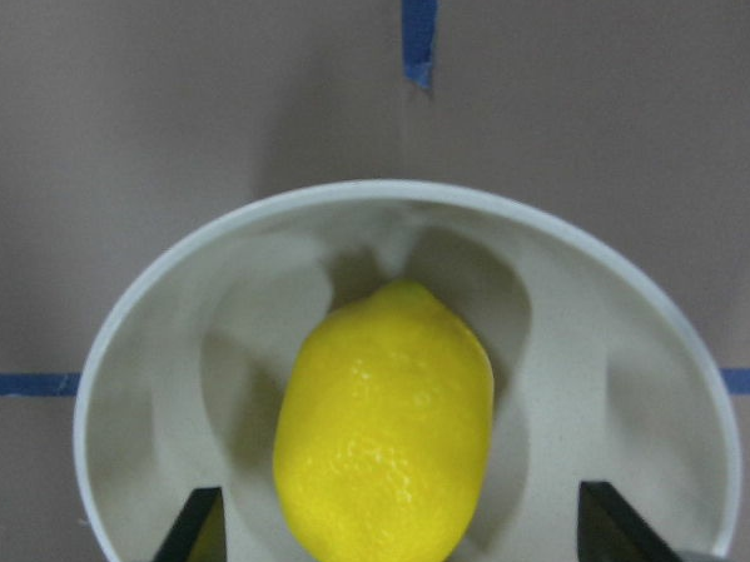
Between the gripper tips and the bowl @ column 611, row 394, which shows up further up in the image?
The bowl @ column 611, row 394
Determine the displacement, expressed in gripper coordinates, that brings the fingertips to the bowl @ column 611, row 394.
6.1 cm to the right, then 2.7 cm up, then 0.8 cm forward
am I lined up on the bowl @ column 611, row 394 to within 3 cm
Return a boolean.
False
